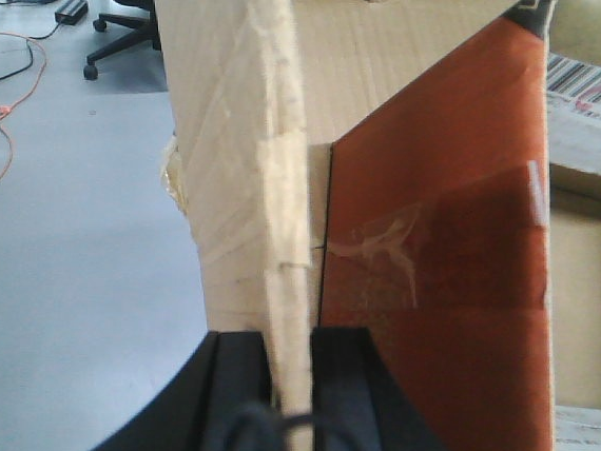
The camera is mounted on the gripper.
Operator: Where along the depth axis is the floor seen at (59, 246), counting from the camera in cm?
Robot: 109.0cm
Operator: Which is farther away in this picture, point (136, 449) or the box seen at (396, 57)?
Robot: the box seen at (396, 57)
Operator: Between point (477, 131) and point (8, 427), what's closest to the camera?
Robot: point (477, 131)
